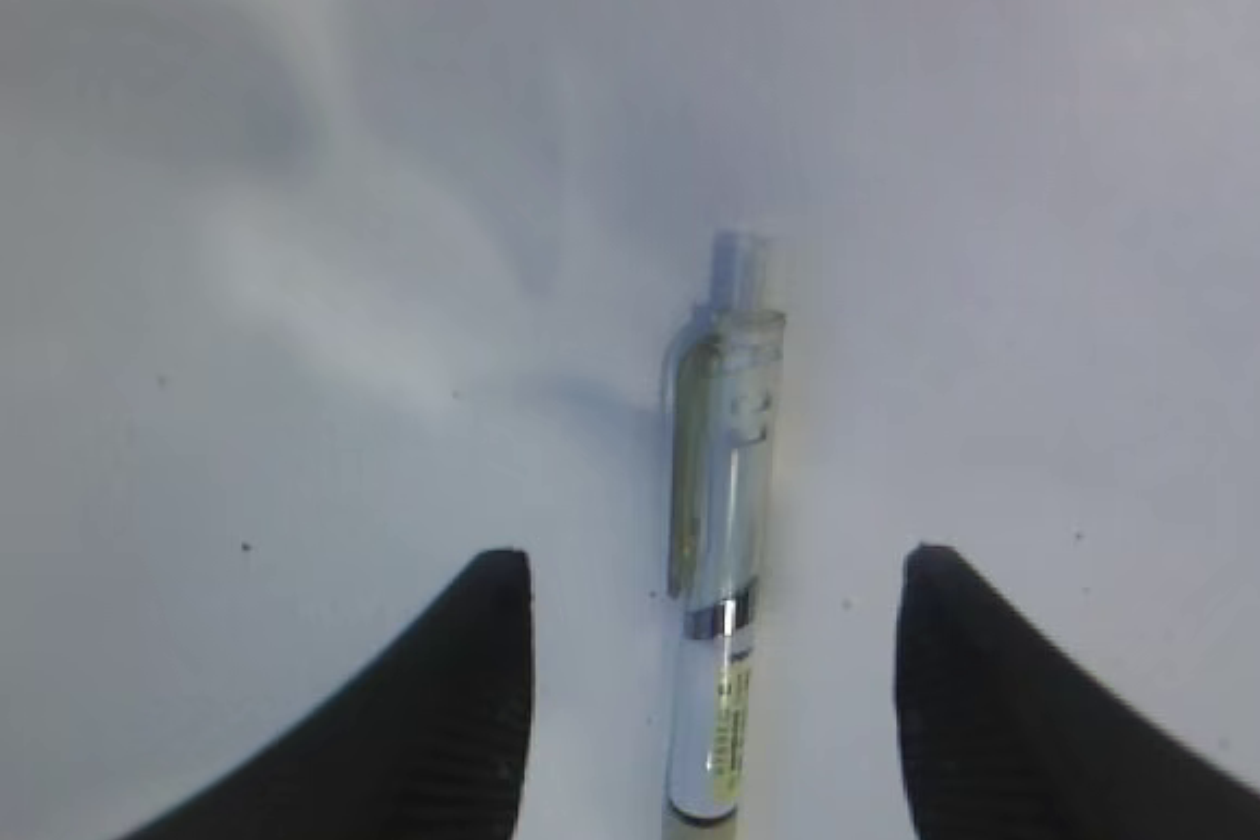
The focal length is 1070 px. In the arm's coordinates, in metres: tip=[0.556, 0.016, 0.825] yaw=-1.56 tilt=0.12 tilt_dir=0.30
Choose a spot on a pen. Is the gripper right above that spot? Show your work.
Pen: at (719, 486)
Going straight down, the gripper lands at: (723, 482)
Gap right in the picture ≈ -0.001 m
Gap up in the picture ≈ -0.001 m
Picture right, in the arm's axes = (cos(yaw), sin(yaw)) = (cos(-1.56), sin(-1.56)) = (0.011, -1.000)
Picture up, in the arm's axes = (-sin(yaw), cos(yaw)) = (1.000, 0.011)
Move = gap right × picture right + gap up × picture up = -0.001 × (0.011, -1.000) + (-0.001) × (1.000, 0.011) = (-0.001, 0.001) m
Goal = tip + move = (0.556, 0.016) + (-0.001, 0.001) = (0.555, 0.017) m
Length of the move = √((-0.001)² + 0.001²) = 0.001 m
Lined up (within 0.02 m)? 0.001 < 0.02, so yes
